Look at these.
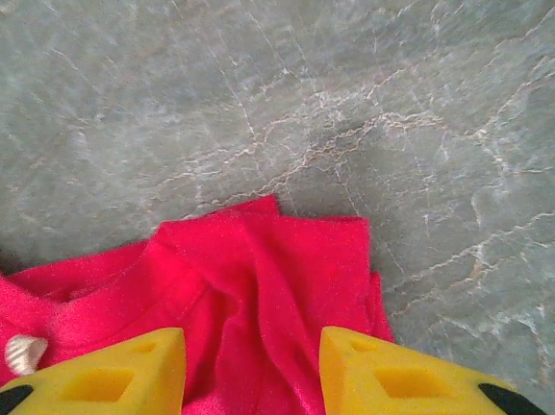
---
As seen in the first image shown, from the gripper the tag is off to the left.
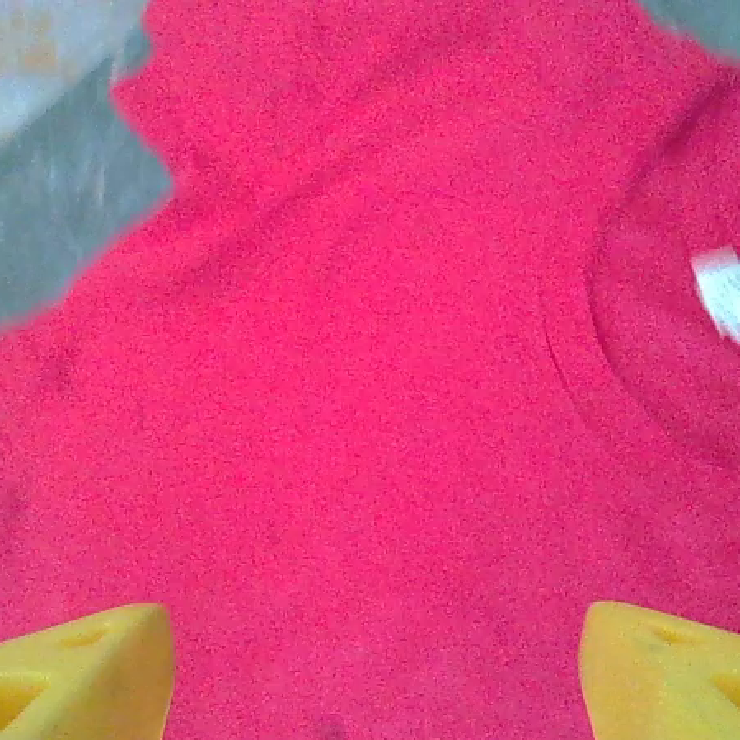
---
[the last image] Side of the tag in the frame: right.
